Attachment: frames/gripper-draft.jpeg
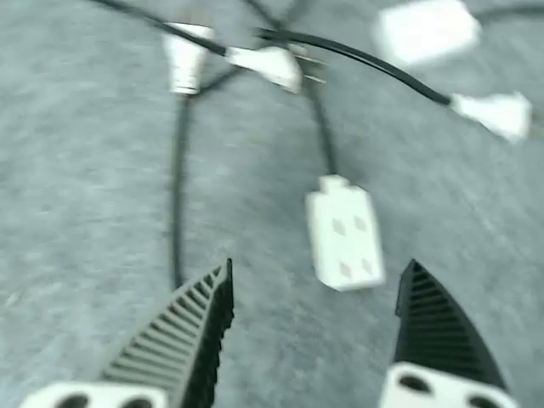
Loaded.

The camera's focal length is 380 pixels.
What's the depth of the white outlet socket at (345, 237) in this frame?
20.1 cm.
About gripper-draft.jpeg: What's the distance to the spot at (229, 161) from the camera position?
22.3 cm.
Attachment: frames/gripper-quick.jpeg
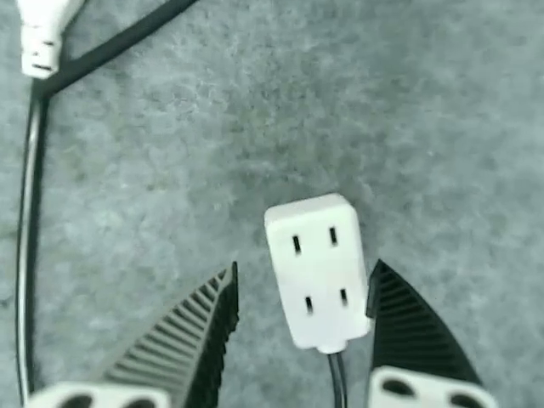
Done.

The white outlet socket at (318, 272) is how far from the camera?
12.9 cm.
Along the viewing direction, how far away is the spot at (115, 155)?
13.1 cm.
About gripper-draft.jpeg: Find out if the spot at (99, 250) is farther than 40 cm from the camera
Nope.
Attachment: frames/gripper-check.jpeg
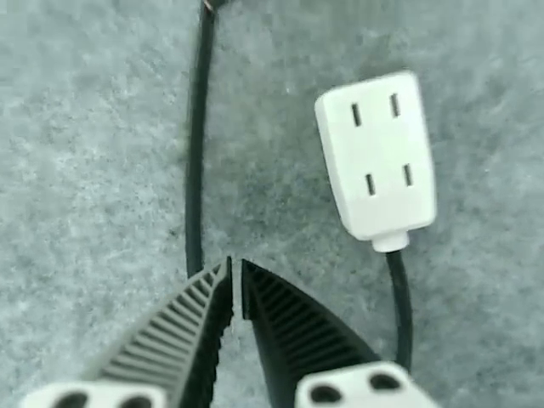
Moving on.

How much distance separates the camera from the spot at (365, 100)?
11.6 cm.
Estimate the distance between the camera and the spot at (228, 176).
13.9 cm.
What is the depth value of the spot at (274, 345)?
8.7 cm.
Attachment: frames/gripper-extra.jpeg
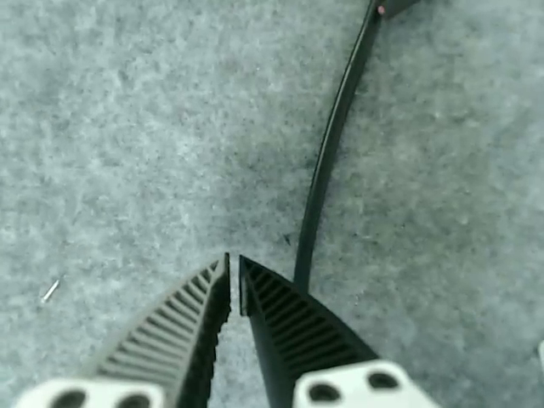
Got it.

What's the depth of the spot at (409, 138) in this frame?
13.2 cm.
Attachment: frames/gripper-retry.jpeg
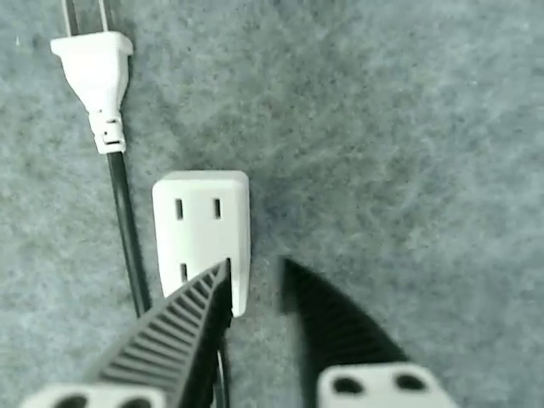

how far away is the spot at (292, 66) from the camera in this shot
13.9 cm.
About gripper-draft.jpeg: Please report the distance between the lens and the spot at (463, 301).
22.0 cm.
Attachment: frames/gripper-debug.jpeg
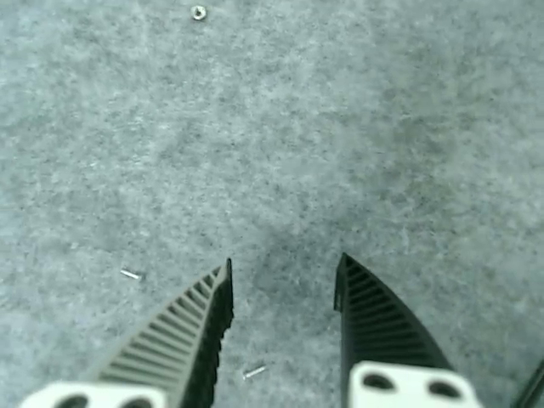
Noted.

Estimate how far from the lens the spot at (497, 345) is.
15.4 cm.
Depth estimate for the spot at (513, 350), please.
15.4 cm.
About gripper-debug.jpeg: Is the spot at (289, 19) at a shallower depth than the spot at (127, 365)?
Nope.
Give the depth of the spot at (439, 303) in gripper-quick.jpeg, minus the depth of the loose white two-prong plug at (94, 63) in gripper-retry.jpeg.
2.8 cm.
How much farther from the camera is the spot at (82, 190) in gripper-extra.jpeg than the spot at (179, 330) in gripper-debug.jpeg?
4.2 cm.
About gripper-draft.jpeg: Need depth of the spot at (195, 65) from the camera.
22.1 cm.
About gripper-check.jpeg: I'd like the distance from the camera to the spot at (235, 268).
14.3 cm.
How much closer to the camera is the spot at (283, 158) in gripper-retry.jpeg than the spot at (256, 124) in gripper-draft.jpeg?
8.3 cm.
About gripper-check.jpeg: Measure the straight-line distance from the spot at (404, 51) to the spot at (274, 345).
10.8 cm.
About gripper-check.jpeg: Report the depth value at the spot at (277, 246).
14.2 cm.
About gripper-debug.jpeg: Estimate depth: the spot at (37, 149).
15.2 cm.
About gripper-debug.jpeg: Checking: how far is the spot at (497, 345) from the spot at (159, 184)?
15.0 cm.
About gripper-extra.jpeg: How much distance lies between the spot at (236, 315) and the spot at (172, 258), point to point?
3.1 cm.
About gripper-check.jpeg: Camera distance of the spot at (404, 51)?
13.4 cm.
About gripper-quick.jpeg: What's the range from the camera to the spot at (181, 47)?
12.5 cm.
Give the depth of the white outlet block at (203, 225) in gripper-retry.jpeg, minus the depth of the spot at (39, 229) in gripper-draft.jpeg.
-8.3 cm.
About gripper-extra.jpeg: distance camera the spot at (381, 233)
13.6 cm.
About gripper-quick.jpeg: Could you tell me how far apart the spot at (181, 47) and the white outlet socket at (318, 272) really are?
8.7 cm.
